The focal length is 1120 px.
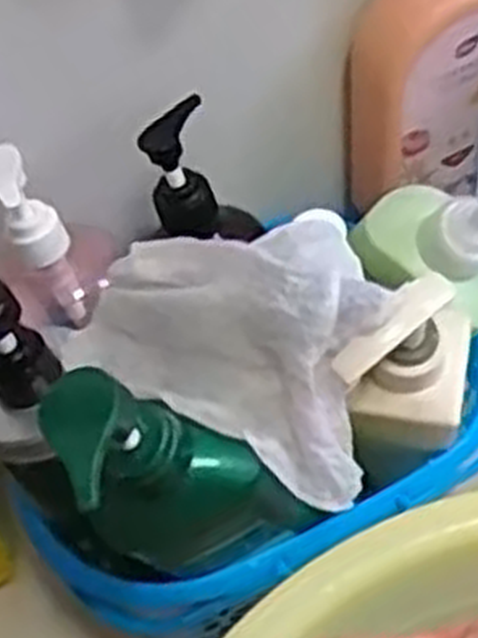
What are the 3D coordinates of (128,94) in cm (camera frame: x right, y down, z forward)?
(-5.5, -11.2, 55.9)

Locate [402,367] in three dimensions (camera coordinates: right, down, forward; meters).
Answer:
(0.072, 0.021, 0.491)

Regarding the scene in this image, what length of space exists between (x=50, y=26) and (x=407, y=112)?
195mm

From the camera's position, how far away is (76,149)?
0.575 metres

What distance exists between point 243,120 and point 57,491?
21.2 centimetres

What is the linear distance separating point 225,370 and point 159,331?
3.5cm

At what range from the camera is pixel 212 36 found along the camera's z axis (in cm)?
55.1

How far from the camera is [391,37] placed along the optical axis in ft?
1.879

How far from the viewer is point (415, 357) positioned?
48.9cm

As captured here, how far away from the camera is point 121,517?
0.460 meters

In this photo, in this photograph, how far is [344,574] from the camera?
1.604ft

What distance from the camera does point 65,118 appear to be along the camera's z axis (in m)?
0.566

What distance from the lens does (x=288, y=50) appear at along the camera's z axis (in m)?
0.578

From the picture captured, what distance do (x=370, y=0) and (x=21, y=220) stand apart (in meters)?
0.213

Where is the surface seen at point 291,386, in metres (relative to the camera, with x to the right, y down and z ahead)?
(0.022, 0.027, 0.465)

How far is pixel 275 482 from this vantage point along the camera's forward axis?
47.6 centimetres
